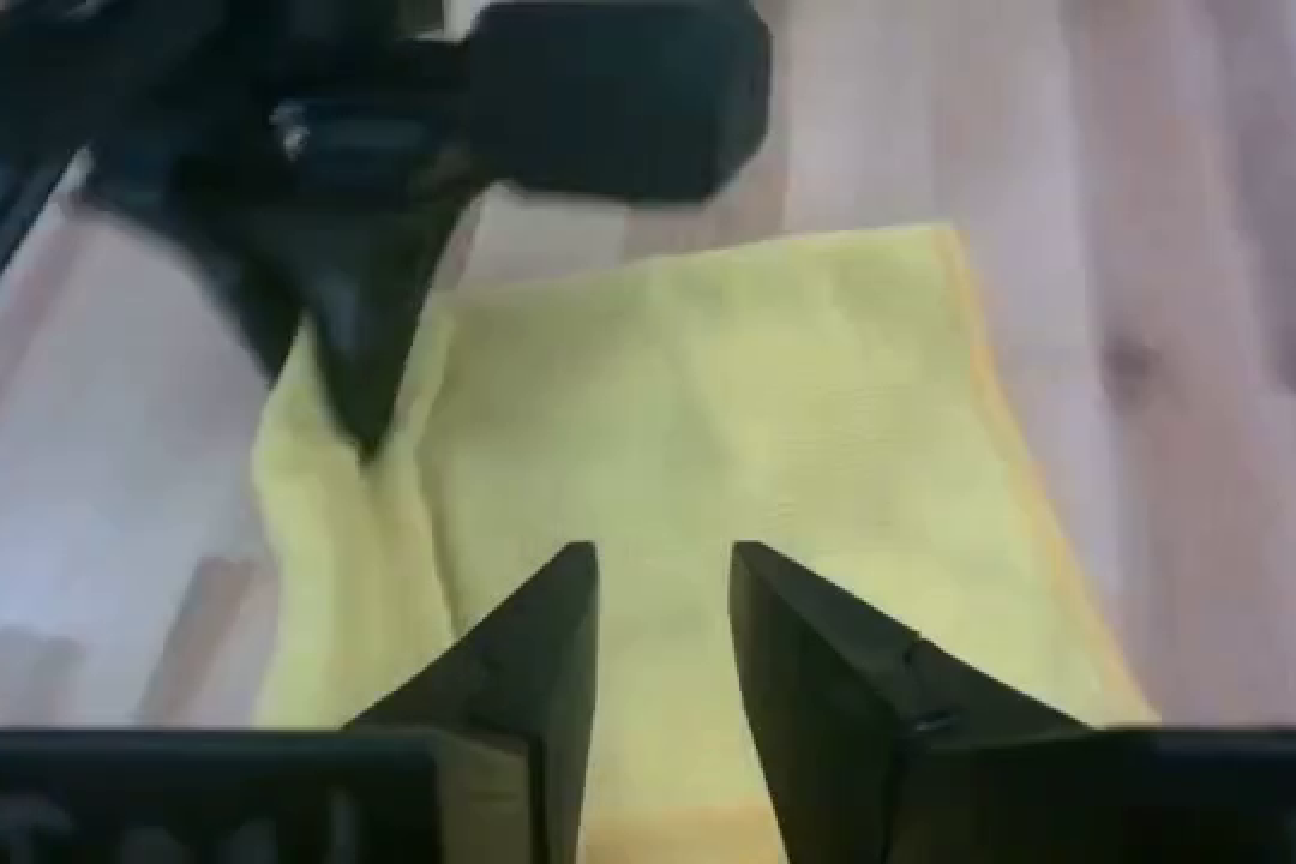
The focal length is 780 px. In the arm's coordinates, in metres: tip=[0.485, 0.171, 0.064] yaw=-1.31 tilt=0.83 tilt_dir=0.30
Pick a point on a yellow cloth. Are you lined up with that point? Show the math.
Yellow cloth: at (673, 406)
Going straight down, the gripper lands at: (649, 667)
Offset right in the picture ~ 0.008 m
Offset up in the picture ~ 0.066 m
Picture right, in the arm's axes = (cos(yaw), sin(yaw)) = (cos(-1.31), sin(-1.31)) = (0.258, -0.966)
Picture up, in the arm's axes = (-sin(yaw), cos(yaw)) = (0.966, 0.258)
Move = offset right * picture right + offset up * picture up = 0.008 * (0.258, -0.966) + 0.066 * (0.966, 0.258) = (0.066, 0.009) m
Target = tip + move = (0.485, 0.171) + (0.066, 0.009) = (0.551, 0.180) m
Distance to move = sqrt(0.066**2 + 0.009**2) = 0.067 m
Lined up (within 0.02 m)? 0.067 >= 0.02, so no
